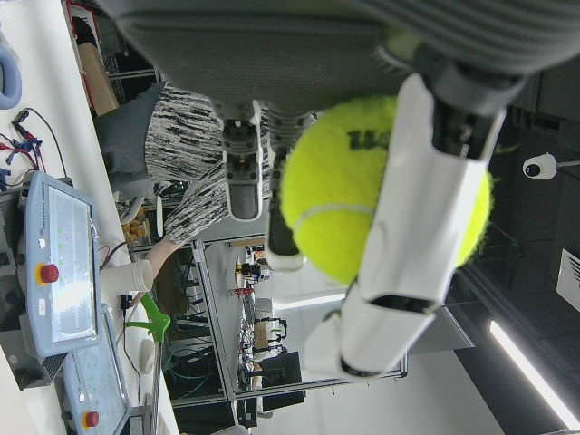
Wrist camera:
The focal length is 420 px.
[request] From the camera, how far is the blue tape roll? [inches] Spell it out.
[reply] twenty-four inches
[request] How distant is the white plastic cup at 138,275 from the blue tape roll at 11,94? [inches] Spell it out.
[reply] twenty inches
